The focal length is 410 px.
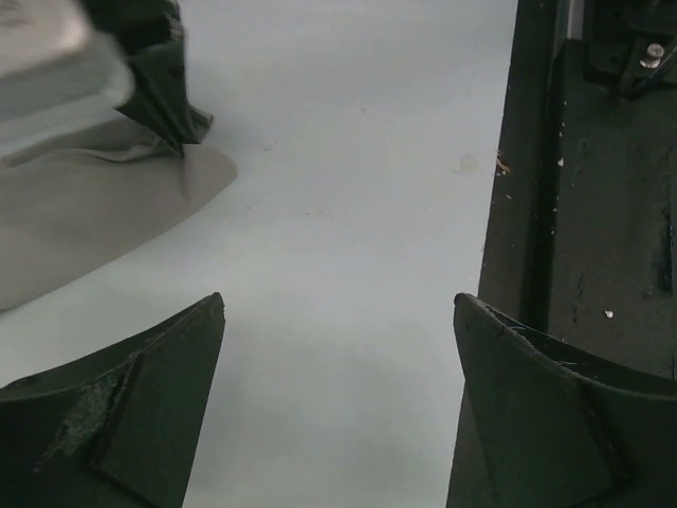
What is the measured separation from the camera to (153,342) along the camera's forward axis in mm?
99

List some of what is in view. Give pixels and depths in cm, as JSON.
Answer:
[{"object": "dark base rail", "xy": [592, 265], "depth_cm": 21.8}]

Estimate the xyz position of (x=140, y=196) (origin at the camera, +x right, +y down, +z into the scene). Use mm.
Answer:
(-118, -36, 239)

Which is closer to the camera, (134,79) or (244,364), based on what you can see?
(134,79)

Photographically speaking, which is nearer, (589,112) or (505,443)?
(505,443)

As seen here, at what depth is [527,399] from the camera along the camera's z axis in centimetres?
9.1

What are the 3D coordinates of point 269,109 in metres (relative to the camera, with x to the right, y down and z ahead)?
(-0.046, -0.093, 0.260)

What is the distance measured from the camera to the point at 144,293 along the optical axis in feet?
0.72

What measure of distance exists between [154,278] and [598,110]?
0.919 feet

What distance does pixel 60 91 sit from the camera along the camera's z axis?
8.7cm

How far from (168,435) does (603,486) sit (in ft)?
0.31

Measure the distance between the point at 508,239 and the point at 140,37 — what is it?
19.6 centimetres

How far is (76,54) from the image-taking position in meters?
0.08

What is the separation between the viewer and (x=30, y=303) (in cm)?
21.8

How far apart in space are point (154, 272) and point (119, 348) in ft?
0.45

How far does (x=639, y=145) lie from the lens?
0.793 feet

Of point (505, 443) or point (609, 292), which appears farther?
point (609, 292)

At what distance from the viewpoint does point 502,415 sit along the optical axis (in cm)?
10.5
